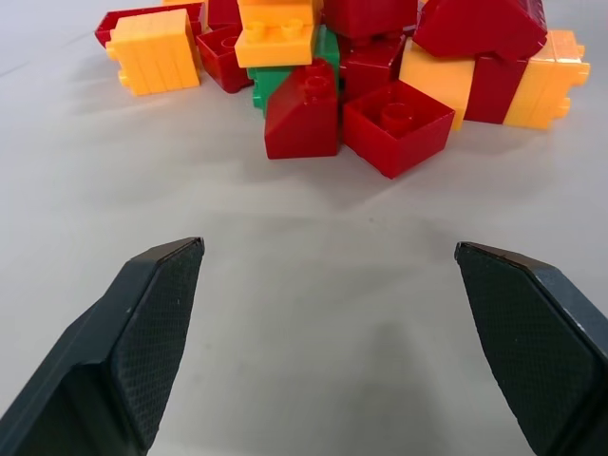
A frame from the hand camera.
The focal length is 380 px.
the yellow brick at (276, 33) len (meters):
0.034
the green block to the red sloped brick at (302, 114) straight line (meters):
0.033
